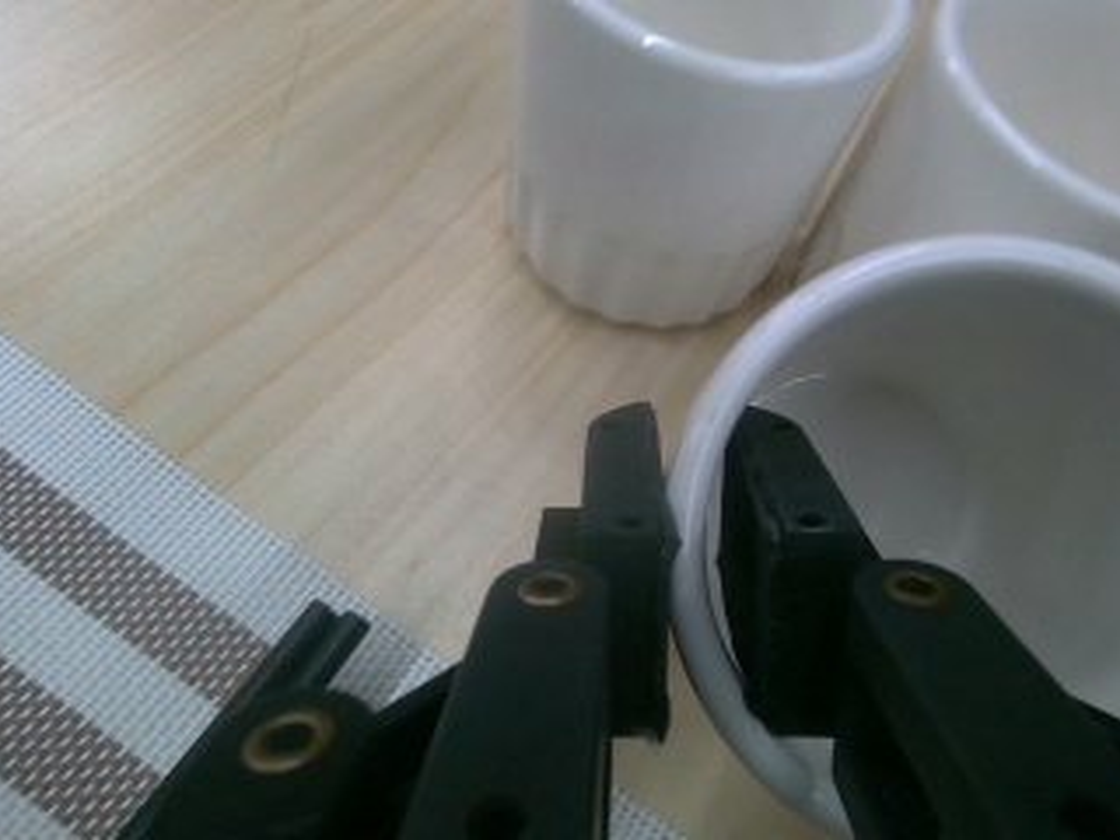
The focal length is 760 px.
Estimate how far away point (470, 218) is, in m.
0.171
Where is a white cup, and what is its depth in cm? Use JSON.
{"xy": [691, 96], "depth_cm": 10.7}
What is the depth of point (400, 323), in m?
0.155
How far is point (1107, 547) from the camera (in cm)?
11.3
